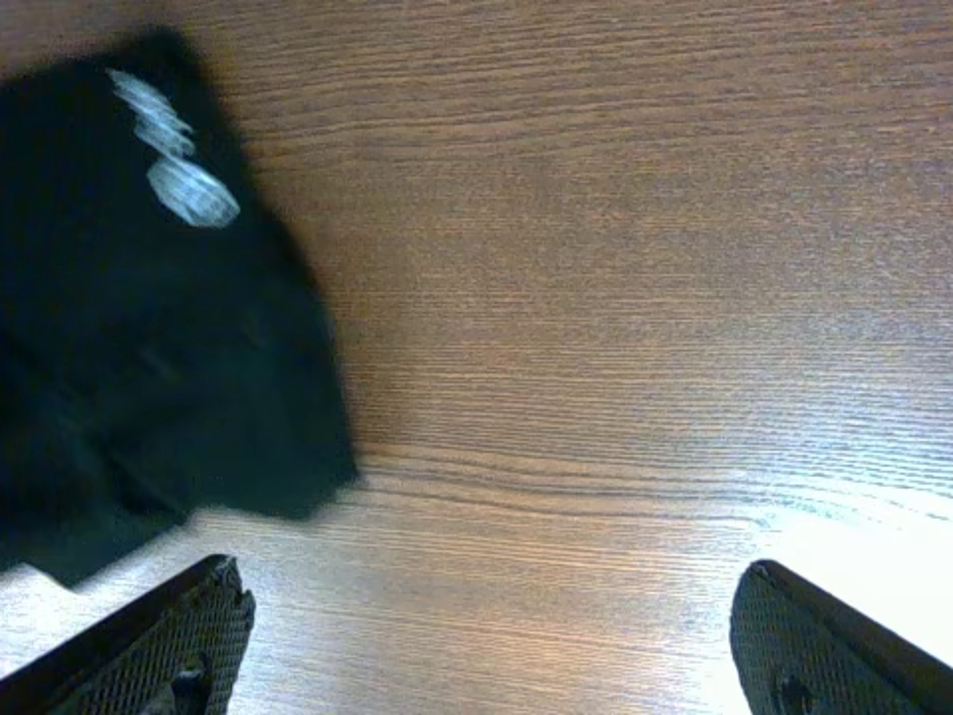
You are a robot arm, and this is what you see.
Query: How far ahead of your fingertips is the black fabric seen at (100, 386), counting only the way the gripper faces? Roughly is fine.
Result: 193 mm
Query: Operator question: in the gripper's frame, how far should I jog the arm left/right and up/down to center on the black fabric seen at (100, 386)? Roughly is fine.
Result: 183 mm to the left, 67 mm down
